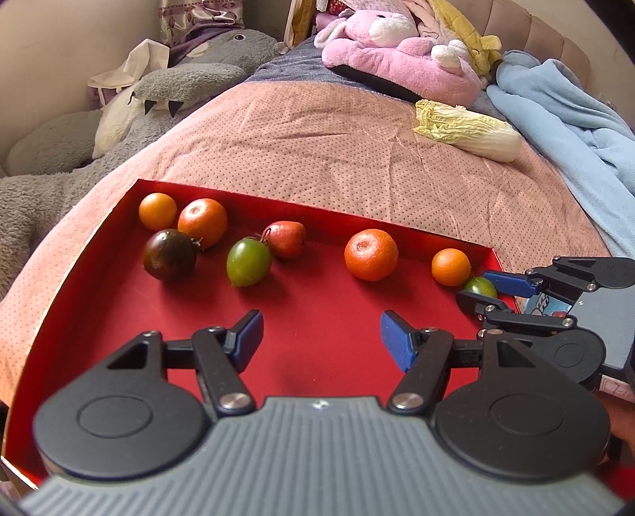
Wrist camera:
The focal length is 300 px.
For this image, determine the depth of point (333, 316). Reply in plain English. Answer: Maybe 8.1in.
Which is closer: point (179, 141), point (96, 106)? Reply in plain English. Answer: Point (179, 141) is in front.
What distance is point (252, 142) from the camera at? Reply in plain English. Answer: That's 13.0in.
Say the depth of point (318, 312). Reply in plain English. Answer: I'd estimate 8.1in.
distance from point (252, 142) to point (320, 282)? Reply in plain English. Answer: It's about 7.9in.
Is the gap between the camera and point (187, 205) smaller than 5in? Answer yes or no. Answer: No.
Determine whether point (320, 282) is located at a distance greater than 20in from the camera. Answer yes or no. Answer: No.
